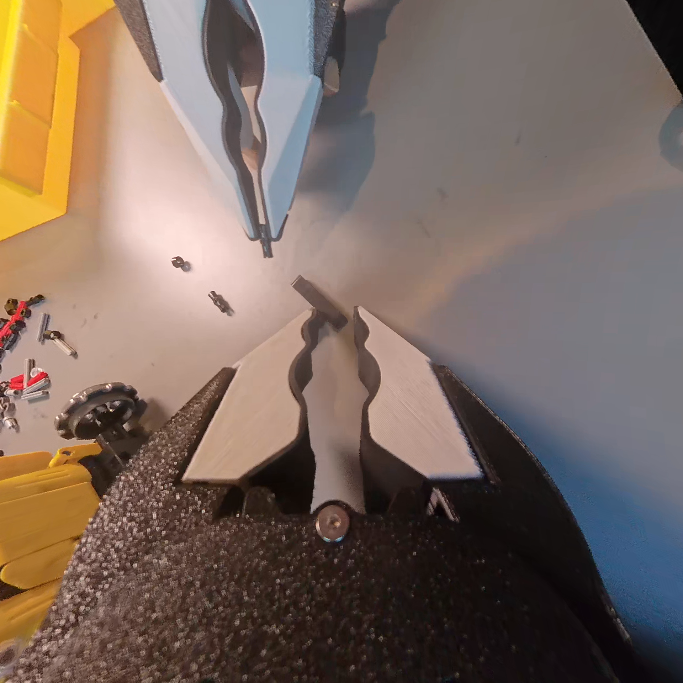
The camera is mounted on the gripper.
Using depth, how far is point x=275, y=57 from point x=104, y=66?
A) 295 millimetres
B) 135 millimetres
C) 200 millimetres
A)
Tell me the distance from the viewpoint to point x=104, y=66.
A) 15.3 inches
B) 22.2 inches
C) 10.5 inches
C)
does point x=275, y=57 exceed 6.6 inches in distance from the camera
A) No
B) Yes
A)
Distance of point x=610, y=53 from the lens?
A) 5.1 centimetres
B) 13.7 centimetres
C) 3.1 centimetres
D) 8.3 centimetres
B)
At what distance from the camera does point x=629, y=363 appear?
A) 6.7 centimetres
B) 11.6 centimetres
B)
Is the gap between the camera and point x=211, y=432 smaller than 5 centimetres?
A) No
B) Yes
A)
